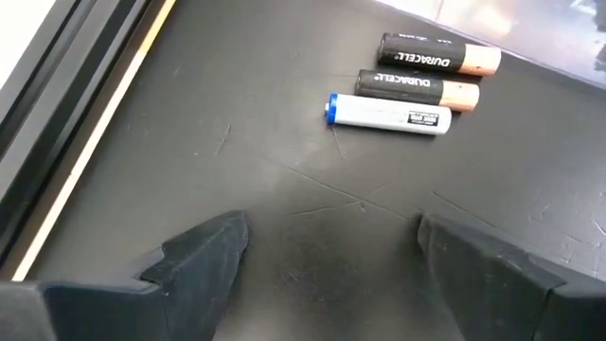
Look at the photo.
### Should the robot shift its gripper right or left to make more space between the gripper and the black-and-copper battery at (407, 50)?
left

### Against the black-and-copper battery at (407, 50), is the white battery at (363, 112) down or up in the picture?
down

